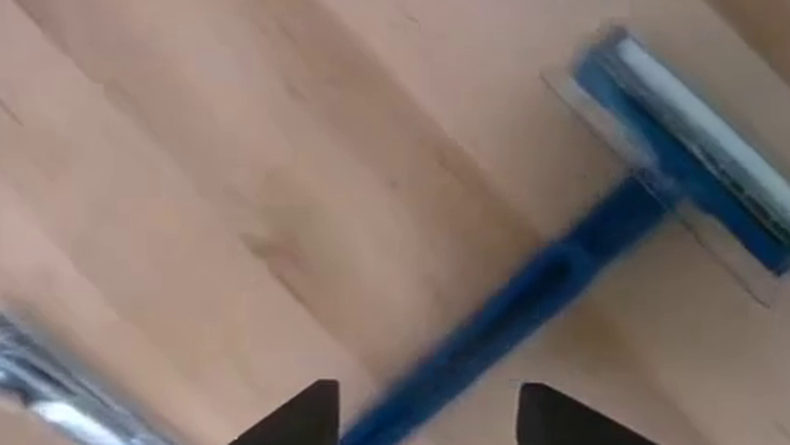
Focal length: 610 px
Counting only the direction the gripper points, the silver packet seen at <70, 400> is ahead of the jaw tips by 55 millimeters.
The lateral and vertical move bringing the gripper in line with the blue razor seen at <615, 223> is 28 millimeters to the right and 32 millimeters up.
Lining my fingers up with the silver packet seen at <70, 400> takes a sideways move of 99 millimeters to the left.
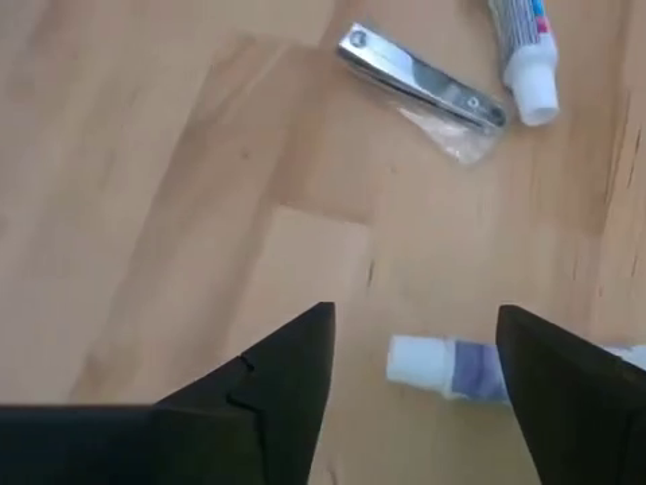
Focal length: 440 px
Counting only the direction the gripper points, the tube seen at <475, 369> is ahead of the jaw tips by 21 millimeters.
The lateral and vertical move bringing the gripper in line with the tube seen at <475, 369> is 19 millimeters to the right and 31 millimeters down.
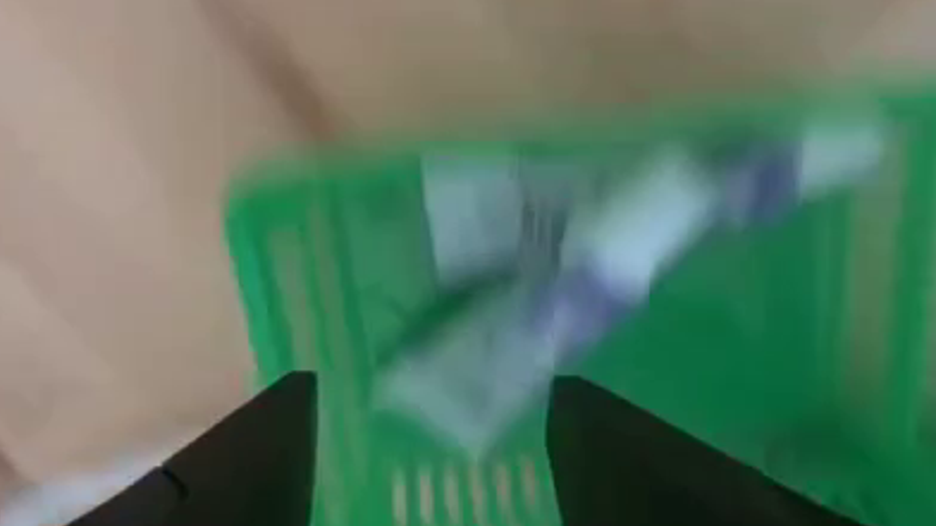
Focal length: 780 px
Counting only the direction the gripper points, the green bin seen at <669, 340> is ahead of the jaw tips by 86 millimeters.
